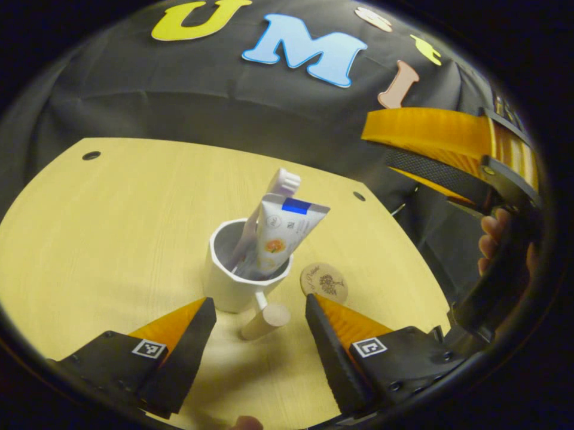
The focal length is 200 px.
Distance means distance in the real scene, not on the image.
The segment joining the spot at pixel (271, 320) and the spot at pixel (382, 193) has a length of 95 cm.
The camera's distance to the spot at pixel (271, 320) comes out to 13 cm.
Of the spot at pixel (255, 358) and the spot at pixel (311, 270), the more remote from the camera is the spot at pixel (311, 270).
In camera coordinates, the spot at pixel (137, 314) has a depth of 15 cm.
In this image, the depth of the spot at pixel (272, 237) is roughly 14 cm.
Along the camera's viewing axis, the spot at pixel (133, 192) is 29 cm out.
